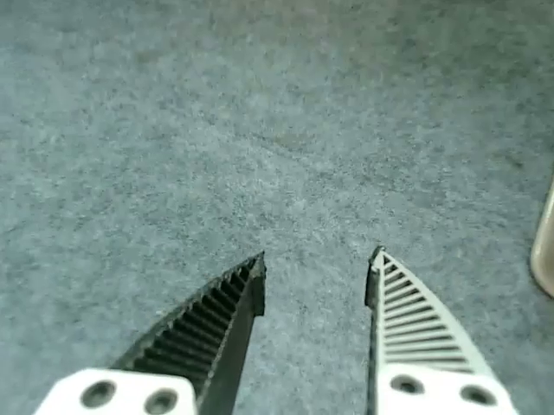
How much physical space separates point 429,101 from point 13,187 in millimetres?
265

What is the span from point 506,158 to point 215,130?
0.176 meters

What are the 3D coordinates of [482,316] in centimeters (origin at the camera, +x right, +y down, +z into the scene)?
(9.9, 5.3, 19.0)

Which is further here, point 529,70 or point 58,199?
point 529,70

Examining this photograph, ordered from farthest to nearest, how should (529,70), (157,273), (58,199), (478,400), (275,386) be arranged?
(529,70) > (58,199) > (157,273) > (275,386) > (478,400)

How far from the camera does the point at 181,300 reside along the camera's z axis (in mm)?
201

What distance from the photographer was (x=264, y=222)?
21.9 centimetres

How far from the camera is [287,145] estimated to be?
0.242 m

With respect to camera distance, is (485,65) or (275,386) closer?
(275,386)

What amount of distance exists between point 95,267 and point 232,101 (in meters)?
0.133

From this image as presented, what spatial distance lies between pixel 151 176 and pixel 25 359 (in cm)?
11.4

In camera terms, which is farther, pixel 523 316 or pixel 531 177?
pixel 531 177

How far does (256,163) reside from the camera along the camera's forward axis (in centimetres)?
23.7

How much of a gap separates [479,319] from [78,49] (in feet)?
1.034

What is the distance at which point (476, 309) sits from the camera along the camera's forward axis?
19.1cm

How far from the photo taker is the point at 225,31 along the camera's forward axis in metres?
0.291

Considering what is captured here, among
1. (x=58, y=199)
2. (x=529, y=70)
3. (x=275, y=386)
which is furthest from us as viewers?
(x=529, y=70)

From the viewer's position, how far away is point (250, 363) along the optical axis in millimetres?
185

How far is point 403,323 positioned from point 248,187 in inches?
5.85

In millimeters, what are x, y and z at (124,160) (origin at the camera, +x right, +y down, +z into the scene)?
(-95, -29, 243)

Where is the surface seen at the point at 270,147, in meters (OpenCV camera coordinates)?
(-0.004, -0.038, 0.242)

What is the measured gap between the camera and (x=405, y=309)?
0.100 metres

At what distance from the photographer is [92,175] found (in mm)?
240
